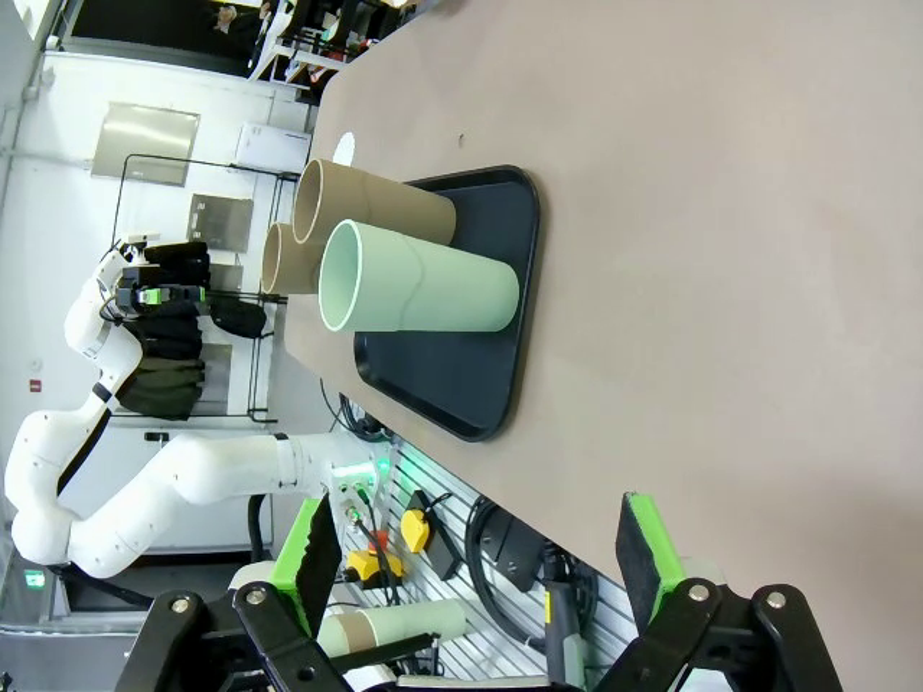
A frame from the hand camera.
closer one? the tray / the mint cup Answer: the mint cup
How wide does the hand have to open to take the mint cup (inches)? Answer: 2.9 in
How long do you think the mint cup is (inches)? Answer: 6.8 in
